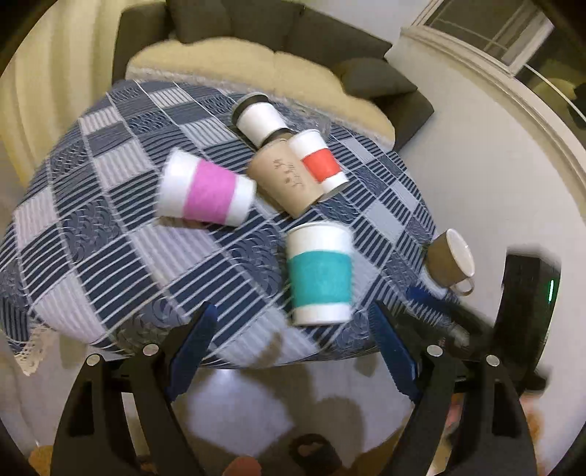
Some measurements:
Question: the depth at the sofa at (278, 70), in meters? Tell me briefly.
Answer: The sofa at (278, 70) is at a depth of 0.699 meters.

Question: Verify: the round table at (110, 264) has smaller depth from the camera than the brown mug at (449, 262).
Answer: Yes

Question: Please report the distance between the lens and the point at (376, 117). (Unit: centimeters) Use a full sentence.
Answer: The point at (376, 117) appears at a camera distance of 81.3 centimeters.

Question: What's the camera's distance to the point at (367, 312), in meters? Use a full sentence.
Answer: The camera is separated from the point at (367, 312) by 0.266 meters.

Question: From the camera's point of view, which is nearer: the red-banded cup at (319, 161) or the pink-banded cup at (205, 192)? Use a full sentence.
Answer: Of the red-banded cup at (319, 161) and the pink-banded cup at (205, 192), the camera is closer to the pink-banded cup.

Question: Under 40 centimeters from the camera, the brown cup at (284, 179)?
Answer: Yes

